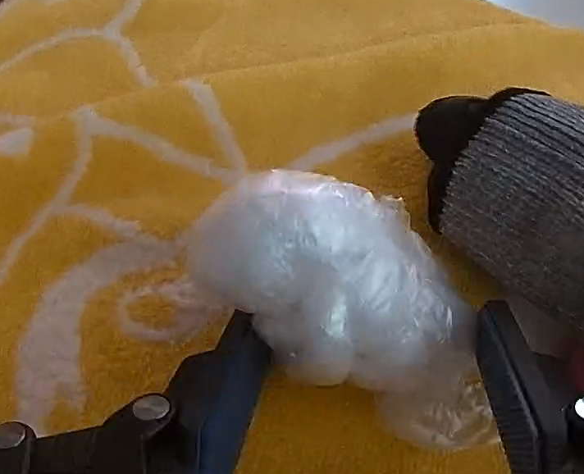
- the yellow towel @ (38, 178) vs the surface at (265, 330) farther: the yellow towel @ (38, 178)
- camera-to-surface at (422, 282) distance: 11.1cm
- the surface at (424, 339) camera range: 10.8cm
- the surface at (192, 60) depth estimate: 18.0cm
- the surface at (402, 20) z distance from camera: 21.4cm
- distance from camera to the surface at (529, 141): 11.3cm
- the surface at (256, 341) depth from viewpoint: 10.8cm
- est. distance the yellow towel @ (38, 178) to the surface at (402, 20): 17.0cm
